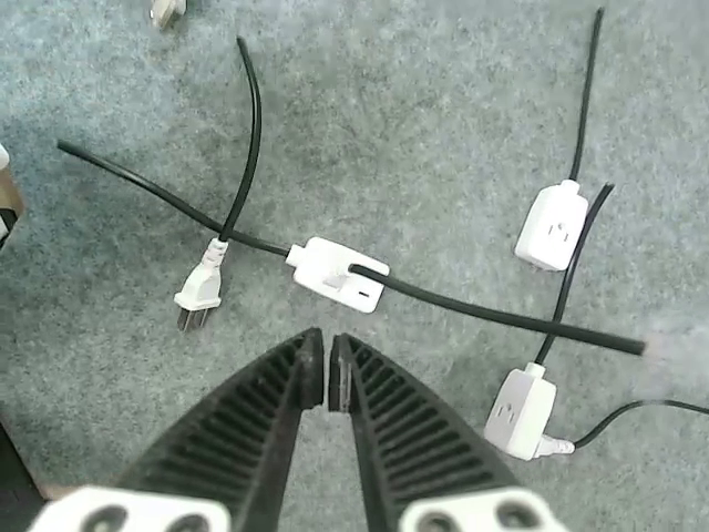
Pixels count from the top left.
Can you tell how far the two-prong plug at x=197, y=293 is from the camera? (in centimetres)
It's about 26 cm away.
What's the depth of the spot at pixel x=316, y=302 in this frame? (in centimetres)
Its depth is about 30 cm.
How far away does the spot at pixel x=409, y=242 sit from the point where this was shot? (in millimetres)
Approximately 311 mm.
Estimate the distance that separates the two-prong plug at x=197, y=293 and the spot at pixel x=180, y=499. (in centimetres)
About 20 cm.
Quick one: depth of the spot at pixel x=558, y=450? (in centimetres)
About 32 cm.
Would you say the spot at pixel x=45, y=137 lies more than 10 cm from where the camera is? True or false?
true
